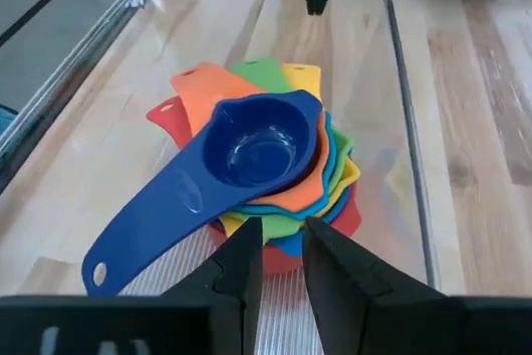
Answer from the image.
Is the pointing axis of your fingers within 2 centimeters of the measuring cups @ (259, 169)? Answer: yep
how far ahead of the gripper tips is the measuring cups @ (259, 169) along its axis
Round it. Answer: 2 inches
